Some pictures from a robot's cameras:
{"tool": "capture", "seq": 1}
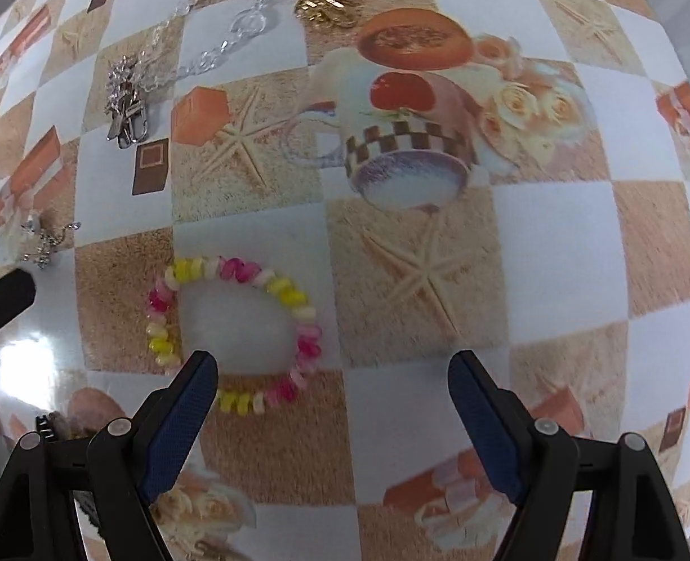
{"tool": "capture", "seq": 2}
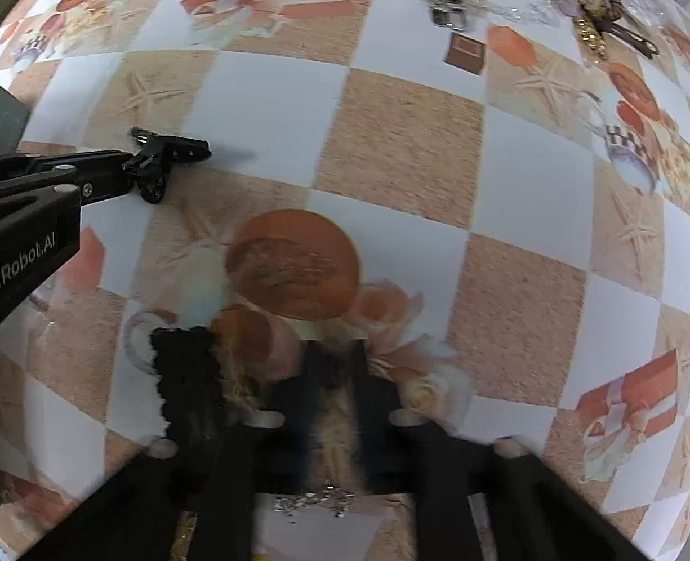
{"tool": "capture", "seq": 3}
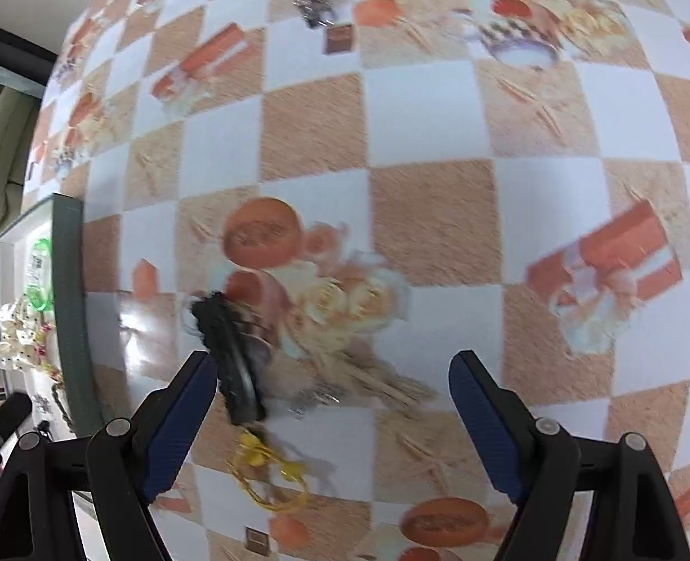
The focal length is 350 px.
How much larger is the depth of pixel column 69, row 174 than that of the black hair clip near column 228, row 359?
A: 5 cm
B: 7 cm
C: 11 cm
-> B: 7 cm
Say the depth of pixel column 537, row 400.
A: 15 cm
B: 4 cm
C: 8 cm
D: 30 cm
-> A: 15 cm
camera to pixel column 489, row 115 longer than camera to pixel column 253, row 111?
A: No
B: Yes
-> A: No
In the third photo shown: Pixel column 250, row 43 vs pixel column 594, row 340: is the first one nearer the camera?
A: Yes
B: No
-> B: No
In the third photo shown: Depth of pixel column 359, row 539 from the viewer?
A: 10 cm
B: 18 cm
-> B: 18 cm
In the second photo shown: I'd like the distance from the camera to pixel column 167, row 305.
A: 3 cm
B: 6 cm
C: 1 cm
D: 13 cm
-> D: 13 cm
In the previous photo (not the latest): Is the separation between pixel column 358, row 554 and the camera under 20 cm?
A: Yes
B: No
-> A: Yes
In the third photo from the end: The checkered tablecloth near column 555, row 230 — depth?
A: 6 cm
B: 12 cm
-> B: 12 cm
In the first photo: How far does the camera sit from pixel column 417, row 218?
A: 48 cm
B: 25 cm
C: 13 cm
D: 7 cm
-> C: 13 cm
